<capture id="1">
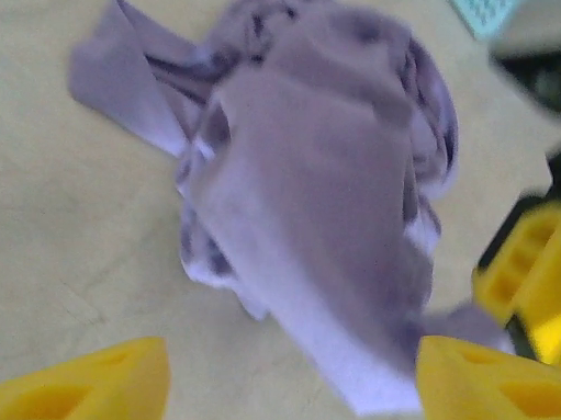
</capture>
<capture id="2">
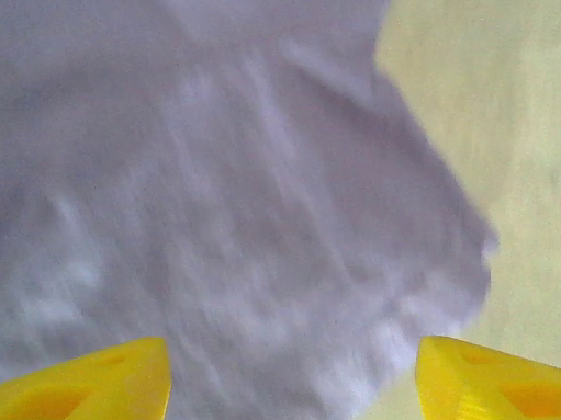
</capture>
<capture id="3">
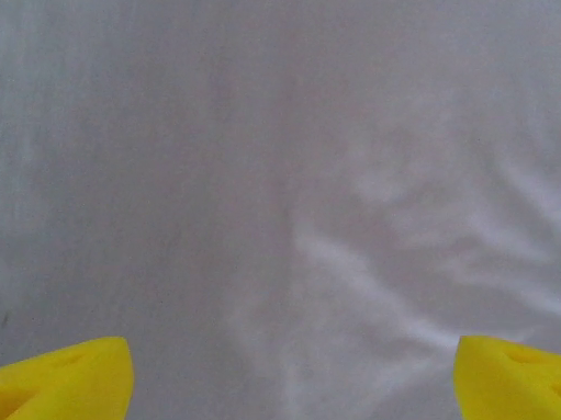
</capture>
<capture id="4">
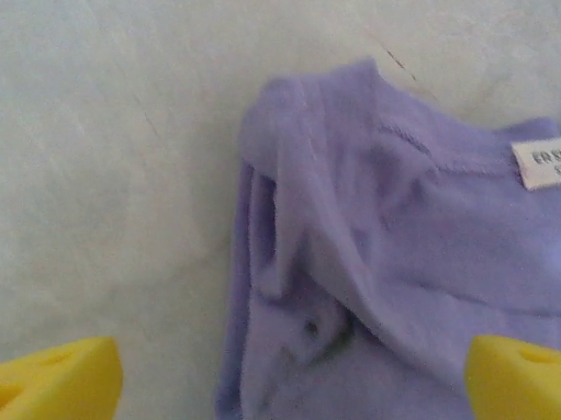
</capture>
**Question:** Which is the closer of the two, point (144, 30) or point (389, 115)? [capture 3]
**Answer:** Point (144, 30)

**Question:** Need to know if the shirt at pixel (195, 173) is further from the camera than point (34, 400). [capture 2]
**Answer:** Yep

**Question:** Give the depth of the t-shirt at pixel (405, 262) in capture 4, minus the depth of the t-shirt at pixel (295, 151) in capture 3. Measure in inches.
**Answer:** -3.3 in

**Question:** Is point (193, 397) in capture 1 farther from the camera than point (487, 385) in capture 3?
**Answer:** Yep

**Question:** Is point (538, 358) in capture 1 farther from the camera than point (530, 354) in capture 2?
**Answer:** Nope

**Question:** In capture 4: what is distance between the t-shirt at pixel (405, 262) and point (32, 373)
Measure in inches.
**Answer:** Roughly 3.7 in

